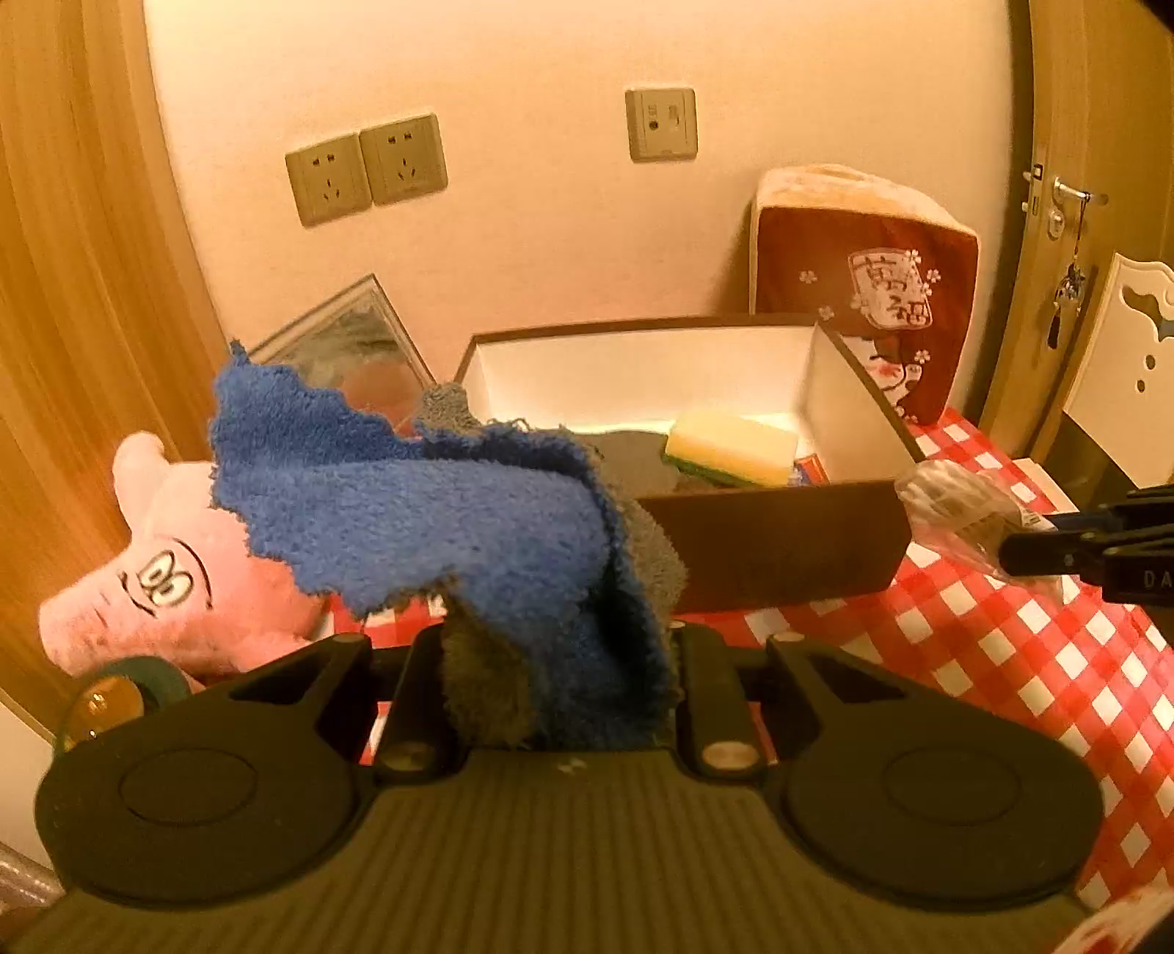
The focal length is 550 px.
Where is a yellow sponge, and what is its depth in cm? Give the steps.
Position in the image: (719, 445)
Edges: (670, 431), (792, 467)
Span in the image = sqrt((792 - 670)**2 + (467 - 431)**2) = 127 px
True span ~ 11.0 cm
Depth = focal length * true span / span in the image = 550 * 11.0 / 127 = 47.6 cm
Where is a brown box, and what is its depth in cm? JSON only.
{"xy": [784, 544], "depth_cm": 33.8}
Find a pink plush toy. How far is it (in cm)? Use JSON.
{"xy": [185, 594], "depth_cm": 27.6}
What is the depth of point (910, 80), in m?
0.543
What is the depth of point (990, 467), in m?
0.454
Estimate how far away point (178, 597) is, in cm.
27.3
